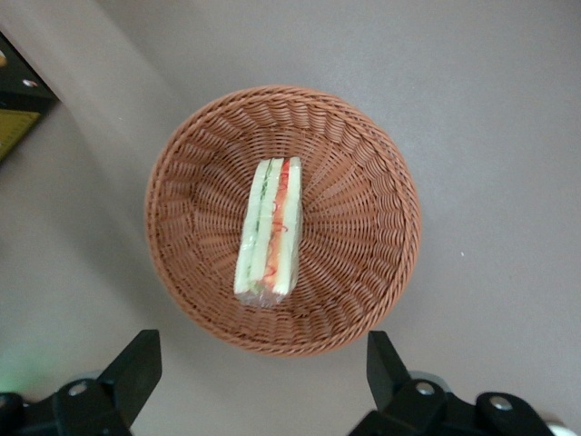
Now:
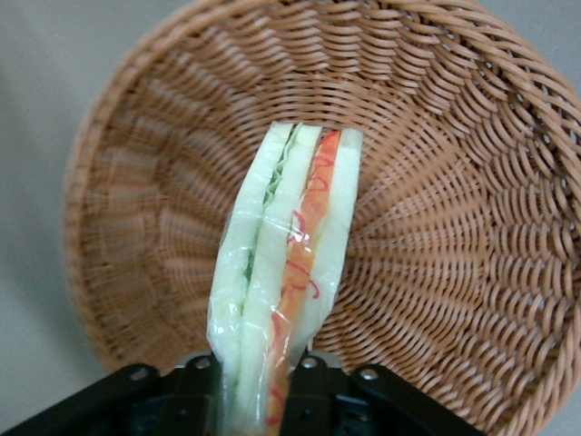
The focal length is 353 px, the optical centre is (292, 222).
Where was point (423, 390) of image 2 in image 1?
[352, 291]
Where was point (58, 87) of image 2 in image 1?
[123, 147]
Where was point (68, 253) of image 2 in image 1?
[150, 241]
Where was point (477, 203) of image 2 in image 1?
[364, 187]
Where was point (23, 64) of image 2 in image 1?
[101, 136]
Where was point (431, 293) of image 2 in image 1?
[348, 238]
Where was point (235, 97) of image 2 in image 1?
[229, 144]
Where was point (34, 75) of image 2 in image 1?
[108, 142]
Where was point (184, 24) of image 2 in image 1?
[202, 117]
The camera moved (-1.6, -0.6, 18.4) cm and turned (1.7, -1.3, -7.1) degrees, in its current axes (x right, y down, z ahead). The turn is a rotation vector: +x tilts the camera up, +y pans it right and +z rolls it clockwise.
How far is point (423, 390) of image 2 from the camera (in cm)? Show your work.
Same point in image 1: (352, 291)
Lens distortion: small
With the camera's turn undone = (352, 291) rotated by (-1.7, 1.3, 7.1) degrees = (351, 310)
Shift in y = 310 − 390 = -80 px
Pixels from centre = 310 − 222 = 88 px
Depth = (focal length × move down − pixels from centre × move ahead) / shift = (353 × (-0.6) − 88 × 18.4) / (-80) = (-211.8 − 1619.2) / (-80) = -1831 / (-80) = 22.9 cm
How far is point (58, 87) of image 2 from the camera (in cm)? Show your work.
Same point in image 1: (123, 147)
Lens distortion: small
With the camera's turn undone = (123, 147) rotated by (-1.7, 1.3, 7.1) degrees = (143, 139)
Shift in x = 143 − 58 = 85 px
Pixels from centre = 143 − 292 = -149 px
Depth = (focal length × move right − pixels from centre × move ahead) / shift = (353 × (-1.6) − (-149) × 18.4) / 85 = (-564.8 − (-2741.6)) / 85 = 2176.8 / 85 = 25.6 cm
